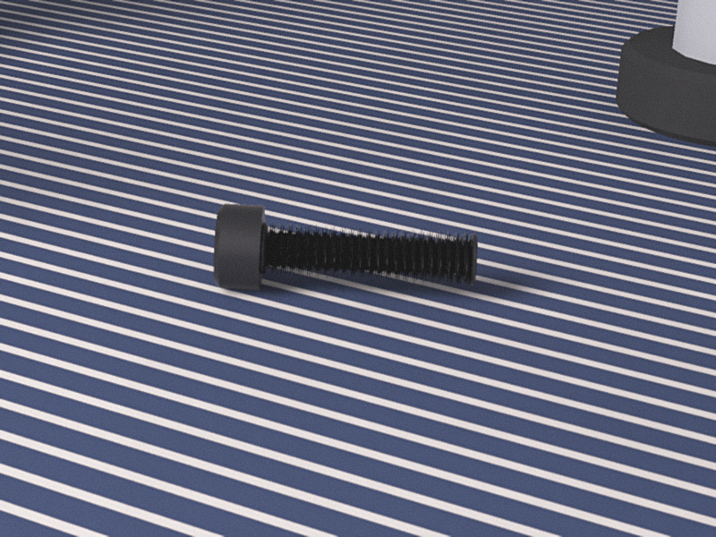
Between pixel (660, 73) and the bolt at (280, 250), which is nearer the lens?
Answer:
bolt at (280, 250)
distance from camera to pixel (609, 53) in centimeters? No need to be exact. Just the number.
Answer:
97
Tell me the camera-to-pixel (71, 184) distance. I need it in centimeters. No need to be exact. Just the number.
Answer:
71
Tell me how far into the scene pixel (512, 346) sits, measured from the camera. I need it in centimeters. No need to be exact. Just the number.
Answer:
57
